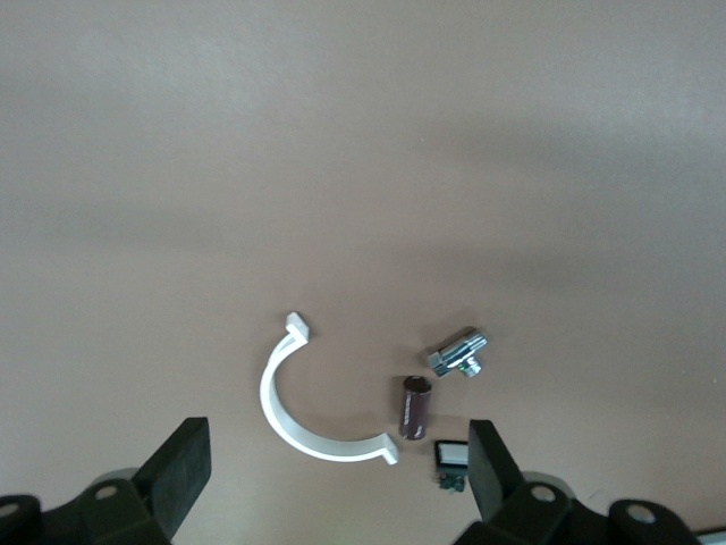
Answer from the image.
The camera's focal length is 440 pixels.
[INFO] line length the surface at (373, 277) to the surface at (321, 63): 19.1 cm.
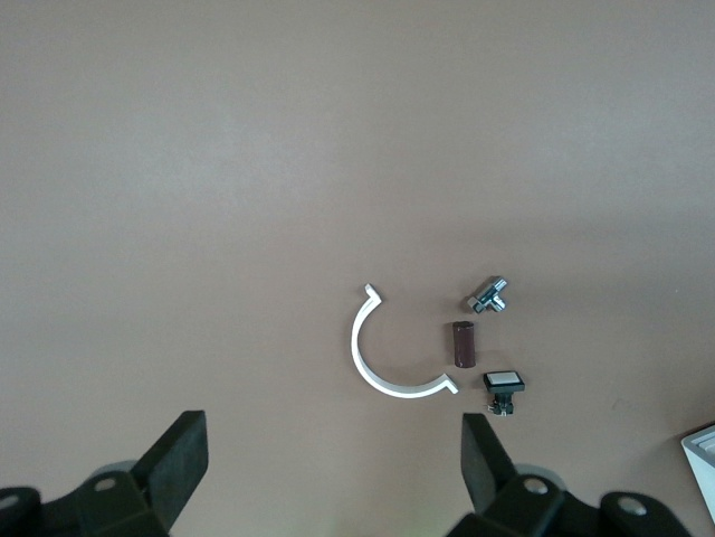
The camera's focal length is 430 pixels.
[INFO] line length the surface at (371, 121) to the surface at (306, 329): 30.3 cm.
